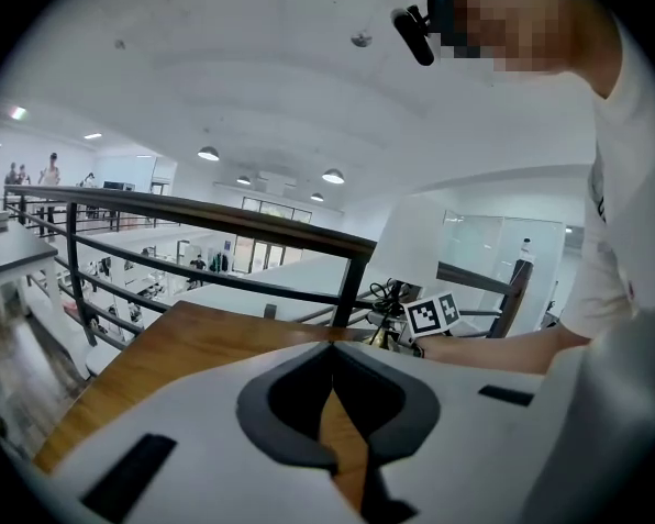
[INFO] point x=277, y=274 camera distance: 74 in
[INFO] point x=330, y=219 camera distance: 271 in
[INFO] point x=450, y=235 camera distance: 136 in
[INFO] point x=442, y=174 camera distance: 73 in
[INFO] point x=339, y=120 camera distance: 111 in
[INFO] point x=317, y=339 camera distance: 17 in
